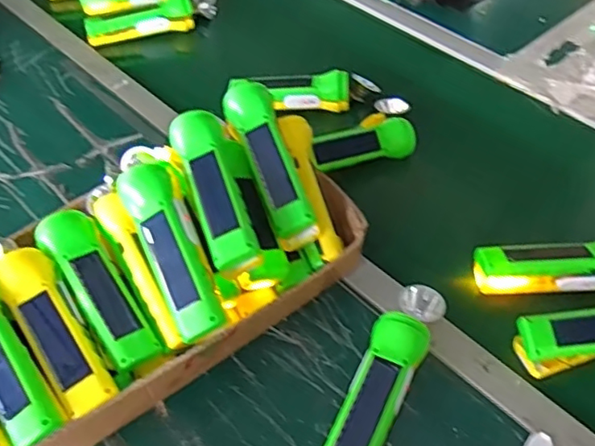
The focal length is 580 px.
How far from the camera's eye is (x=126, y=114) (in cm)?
81.2

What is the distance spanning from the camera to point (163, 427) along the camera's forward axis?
0.522 m

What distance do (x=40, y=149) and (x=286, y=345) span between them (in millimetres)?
439

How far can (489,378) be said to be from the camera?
53.8cm

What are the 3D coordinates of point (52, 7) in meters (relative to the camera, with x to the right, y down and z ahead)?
(-0.423, -0.370, 1.049)

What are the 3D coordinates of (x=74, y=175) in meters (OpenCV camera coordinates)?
(-0.281, -0.058, 0.752)

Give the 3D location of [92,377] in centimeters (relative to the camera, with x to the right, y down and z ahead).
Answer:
(-16.6, 12.7, 47.1)

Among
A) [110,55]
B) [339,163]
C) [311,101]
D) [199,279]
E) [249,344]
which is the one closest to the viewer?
[199,279]

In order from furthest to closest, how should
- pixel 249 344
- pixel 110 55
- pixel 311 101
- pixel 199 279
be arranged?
1. pixel 110 55
2. pixel 311 101
3. pixel 249 344
4. pixel 199 279

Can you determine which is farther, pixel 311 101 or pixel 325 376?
pixel 311 101

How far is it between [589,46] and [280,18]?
2.383ft

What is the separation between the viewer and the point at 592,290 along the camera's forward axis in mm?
594

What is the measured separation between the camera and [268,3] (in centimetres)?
141.2

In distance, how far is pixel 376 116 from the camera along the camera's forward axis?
2.560 ft

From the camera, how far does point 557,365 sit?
0.541 meters

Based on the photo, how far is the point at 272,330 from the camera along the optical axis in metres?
0.582

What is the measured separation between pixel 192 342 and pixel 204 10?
69.9 cm

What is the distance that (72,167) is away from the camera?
29.69 inches

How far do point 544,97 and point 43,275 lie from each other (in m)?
0.703

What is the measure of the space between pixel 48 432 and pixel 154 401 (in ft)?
0.331

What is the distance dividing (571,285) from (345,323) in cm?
24.1

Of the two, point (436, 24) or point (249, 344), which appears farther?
point (436, 24)

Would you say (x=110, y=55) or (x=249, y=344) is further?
(x=110, y=55)
